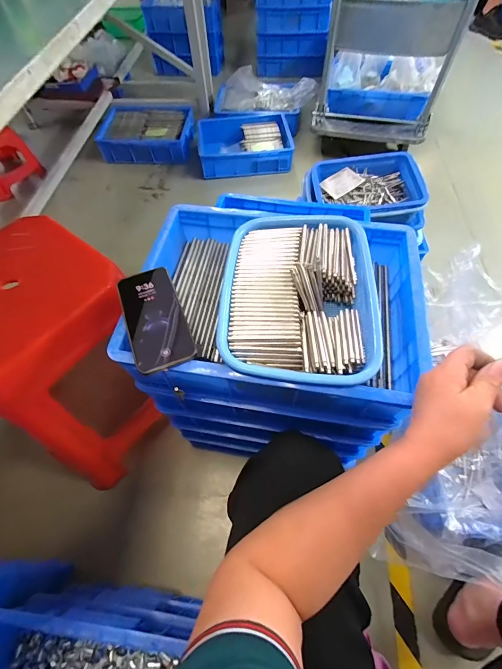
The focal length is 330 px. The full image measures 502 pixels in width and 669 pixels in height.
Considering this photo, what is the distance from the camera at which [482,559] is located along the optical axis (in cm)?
61.9

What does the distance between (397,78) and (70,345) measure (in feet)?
4.779

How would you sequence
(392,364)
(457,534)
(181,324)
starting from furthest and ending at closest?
1. (457,534)
2. (392,364)
3. (181,324)

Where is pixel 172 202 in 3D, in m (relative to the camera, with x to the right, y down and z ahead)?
(-0.335, -0.560, 1.387)

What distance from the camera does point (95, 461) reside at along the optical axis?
0.747 m

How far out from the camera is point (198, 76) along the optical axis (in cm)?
142.7

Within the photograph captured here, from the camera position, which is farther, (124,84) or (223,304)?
(124,84)

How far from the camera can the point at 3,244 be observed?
57.5 centimetres

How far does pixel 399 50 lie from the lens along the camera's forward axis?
3.971ft

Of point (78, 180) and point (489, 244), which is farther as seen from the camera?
point (78, 180)

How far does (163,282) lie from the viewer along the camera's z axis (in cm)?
46.6

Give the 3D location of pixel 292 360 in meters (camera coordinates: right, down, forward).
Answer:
(0.054, 0.033, 0.422)

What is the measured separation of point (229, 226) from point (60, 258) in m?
0.293

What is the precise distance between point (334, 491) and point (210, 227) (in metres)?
0.460

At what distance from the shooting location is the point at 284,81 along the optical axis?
5.004 feet

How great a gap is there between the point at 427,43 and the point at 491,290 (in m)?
0.961

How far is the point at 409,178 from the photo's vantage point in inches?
38.29

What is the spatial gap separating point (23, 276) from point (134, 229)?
2.782ft

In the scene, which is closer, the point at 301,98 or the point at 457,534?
the point at 457,534

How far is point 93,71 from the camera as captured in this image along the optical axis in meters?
1.562

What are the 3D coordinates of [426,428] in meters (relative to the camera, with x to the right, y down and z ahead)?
(0.164, 0.087, 0.304)

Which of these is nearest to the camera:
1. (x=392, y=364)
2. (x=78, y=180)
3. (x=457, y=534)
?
(x=392, y=364)

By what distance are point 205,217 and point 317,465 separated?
427mm
